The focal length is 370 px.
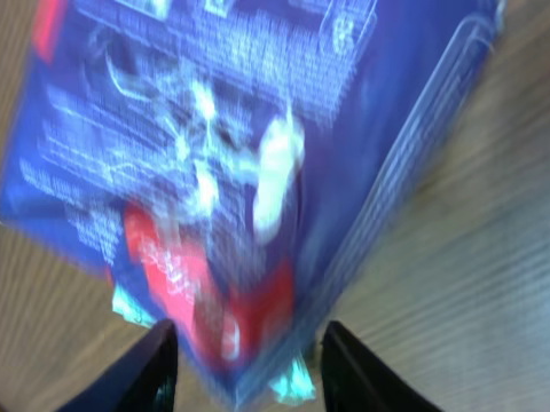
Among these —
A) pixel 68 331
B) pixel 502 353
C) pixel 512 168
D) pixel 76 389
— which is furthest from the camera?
pixel 76 389

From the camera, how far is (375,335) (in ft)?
0.588

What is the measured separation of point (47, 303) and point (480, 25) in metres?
0.325

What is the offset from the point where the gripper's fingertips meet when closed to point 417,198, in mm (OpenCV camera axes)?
(63, -37, 55)

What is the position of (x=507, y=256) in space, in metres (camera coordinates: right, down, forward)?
(0.087, 0.019, 0.146)

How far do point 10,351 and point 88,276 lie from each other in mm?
181

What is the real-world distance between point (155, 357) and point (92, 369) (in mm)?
270

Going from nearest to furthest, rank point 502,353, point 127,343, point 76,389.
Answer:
point 502,353 → point 127,343 → point 76,389

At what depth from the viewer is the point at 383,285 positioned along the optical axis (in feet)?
0.553

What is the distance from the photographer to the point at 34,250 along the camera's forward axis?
0.264m

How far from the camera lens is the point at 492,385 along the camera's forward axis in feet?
0.545

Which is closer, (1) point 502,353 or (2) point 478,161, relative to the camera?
(2) point 478,161

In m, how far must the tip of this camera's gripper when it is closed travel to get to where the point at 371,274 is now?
0.089

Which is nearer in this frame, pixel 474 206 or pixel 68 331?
pixel 474 206

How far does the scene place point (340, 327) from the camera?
8.8cm

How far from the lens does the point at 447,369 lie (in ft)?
0.563

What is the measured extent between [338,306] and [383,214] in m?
0.053

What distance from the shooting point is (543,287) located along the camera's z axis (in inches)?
5.70

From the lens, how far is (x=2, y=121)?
0.229m

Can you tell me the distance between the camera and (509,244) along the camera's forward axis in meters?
0.144

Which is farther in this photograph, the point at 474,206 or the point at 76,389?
the point at 76,389

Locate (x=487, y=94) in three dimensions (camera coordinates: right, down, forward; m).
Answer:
(0.071, -0.038, 0.130)

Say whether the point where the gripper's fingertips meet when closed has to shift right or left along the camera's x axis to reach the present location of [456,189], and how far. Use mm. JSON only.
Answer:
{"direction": "right", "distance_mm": 75}

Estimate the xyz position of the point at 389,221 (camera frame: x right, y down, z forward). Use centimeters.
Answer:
(4.7, 0.6, 15.8)

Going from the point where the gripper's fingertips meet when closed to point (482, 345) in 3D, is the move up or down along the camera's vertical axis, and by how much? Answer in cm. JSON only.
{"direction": "down", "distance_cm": 2.4}

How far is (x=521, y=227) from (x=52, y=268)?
0.936 ft

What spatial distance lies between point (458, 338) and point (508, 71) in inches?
4.23
